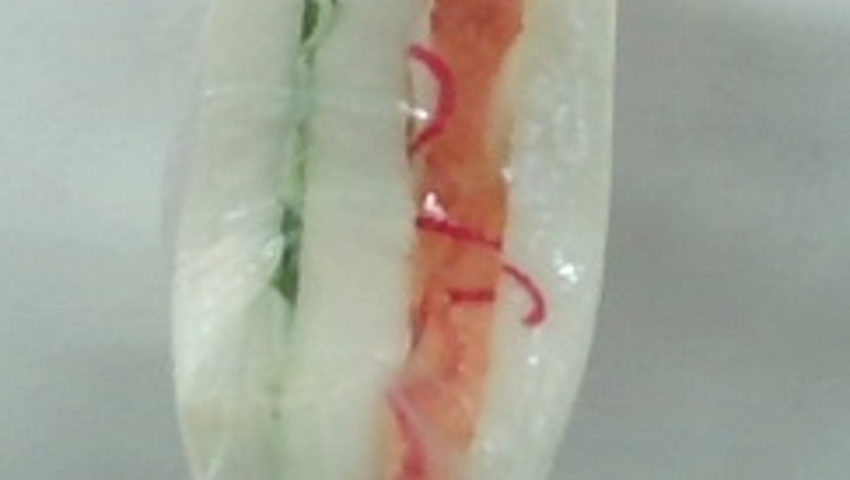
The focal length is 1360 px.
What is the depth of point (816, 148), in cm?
27.5
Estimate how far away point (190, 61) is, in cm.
26.8
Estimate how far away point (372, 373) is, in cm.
13.2
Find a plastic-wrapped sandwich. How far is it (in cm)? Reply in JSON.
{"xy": [393, 208], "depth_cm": 14.0}
